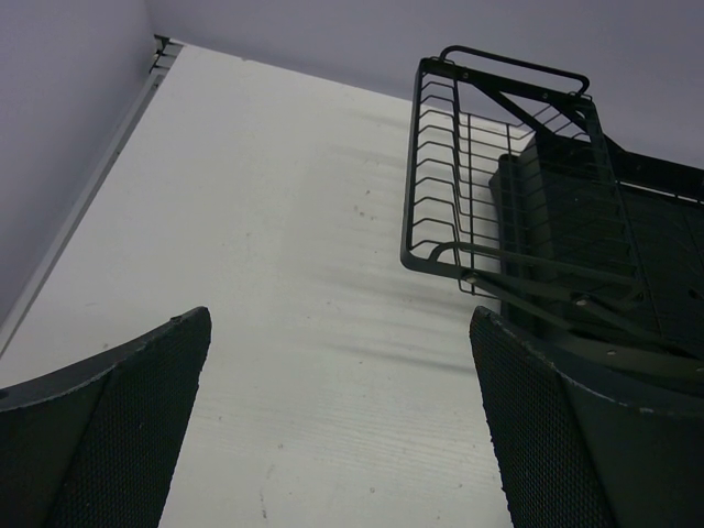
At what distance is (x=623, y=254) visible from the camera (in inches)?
14.89

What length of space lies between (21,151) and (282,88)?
340 millimetres

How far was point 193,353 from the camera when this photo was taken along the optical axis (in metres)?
0.135

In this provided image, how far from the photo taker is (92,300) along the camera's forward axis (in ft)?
1.414

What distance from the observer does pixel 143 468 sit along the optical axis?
0.103m

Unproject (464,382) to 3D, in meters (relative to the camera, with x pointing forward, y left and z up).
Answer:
(0.459, -0.113, -0.123)

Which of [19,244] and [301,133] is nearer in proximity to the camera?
[19,244]

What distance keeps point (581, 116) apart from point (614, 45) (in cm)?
19.1

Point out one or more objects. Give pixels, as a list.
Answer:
- rack [462,187]

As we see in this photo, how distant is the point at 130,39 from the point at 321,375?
20.94 inches

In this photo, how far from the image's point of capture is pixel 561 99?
1.580 feet

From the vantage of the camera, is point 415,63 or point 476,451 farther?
point 415,63

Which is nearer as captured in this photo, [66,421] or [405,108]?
[66,421]

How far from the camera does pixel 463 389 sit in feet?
1.492

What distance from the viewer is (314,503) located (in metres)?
0.377

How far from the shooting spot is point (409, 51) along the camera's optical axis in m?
0.626

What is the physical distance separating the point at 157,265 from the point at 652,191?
2.167ft

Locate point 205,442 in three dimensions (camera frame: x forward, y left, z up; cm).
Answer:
(38.5, 13.9, -15.8)
